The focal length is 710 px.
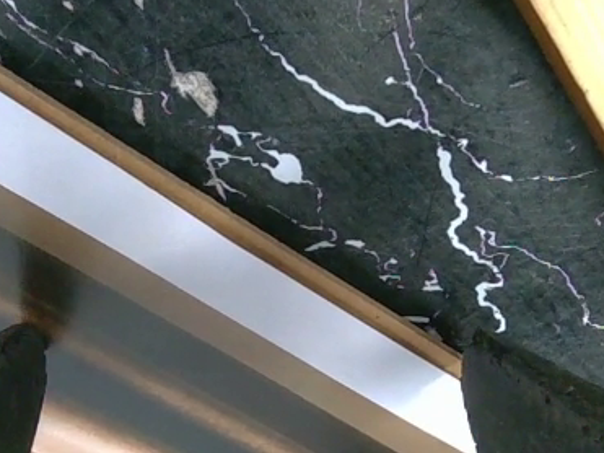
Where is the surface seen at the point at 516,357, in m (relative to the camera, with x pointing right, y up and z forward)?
(0.037, -0.023, 0.123)

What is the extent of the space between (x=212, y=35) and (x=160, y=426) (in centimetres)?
9.4

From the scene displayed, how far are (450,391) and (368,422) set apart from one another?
21 mm

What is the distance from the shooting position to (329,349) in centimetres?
15.1

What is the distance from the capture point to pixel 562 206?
14.0cm

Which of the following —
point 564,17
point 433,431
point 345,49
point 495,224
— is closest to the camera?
point 564,17

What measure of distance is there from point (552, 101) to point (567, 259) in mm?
37

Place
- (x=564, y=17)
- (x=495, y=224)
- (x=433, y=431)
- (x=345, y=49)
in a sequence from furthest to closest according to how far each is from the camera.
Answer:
1. (x=433, y=431)
2. (x=495, y=224)
3. (x=345, y=49)
4. (x=564, y=17)

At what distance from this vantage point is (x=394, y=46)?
11.9 cm

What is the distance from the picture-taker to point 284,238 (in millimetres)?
140

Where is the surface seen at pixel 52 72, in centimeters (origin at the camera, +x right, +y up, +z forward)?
(-4.2, 2.6, 11.7)

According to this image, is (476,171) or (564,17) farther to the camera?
(476,171)

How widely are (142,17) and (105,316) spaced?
0.06 metres

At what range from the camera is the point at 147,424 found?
16.3 cm

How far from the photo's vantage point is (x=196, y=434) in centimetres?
16.6

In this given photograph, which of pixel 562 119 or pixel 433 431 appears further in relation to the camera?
pixel 433 431

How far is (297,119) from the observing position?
12.5cm

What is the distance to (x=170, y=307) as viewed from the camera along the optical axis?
0.468ft

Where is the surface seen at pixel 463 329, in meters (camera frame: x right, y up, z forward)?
(0.036, -0.023, 0.158)

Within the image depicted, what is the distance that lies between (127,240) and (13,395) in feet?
0.12

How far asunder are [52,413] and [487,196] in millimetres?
108

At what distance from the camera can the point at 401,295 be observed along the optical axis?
0.495 feet

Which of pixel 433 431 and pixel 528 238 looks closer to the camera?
pixel 528 238
